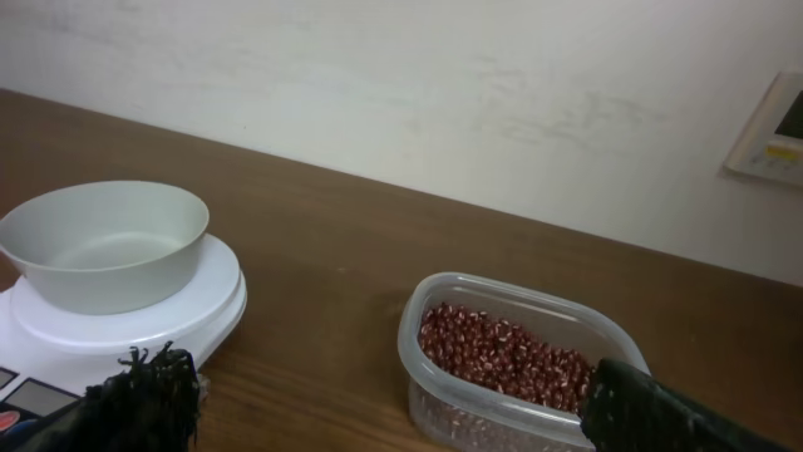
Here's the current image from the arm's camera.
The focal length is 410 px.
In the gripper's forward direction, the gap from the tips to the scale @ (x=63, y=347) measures 0.12 meters.
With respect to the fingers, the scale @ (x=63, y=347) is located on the left.
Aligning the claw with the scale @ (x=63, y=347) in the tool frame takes 0.20 meters to the left and 0.10 meters down.
